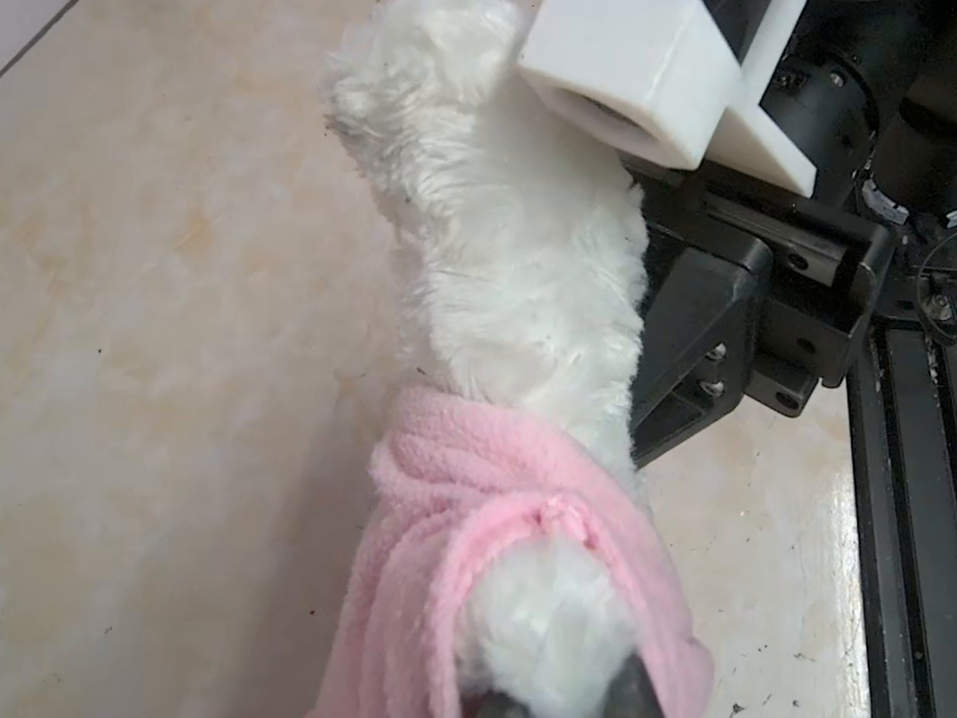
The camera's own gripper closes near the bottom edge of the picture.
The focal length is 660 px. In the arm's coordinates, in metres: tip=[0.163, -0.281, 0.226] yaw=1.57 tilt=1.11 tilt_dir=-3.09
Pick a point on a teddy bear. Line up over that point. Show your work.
Teddy bear: at (506, 223)
Where the gripper would land: (557, 704)
Error right in the picture ≈ -0.009 m
Error up in the picture ≈ 0.080 m
Picture right, in the arm's axes = (cos(yaw), sin(yaw)) = (cos(1.57), sin(1.57)) = (0.001, 1.000)
Picture up, in the arm's axes = (-sin(yaw), cos(yaw)) = (-1.000, 0.001)
Move = error right × picture right + error up × picture up = -0.009 × (0.001, 1.000) + 0.080 × (-1.000, 0.001) = (-0.080, -0.009) m
New position = tip + move = (0.163, -0.281) + (-0.080, -0.009) = (0.083, -0.290) m
Distance to move = √((-0.080)² + (-0.009)²) = 0.081 m
Lined up to begin with (within 0.02 m)? 0.081 ≥ 0.02, so no
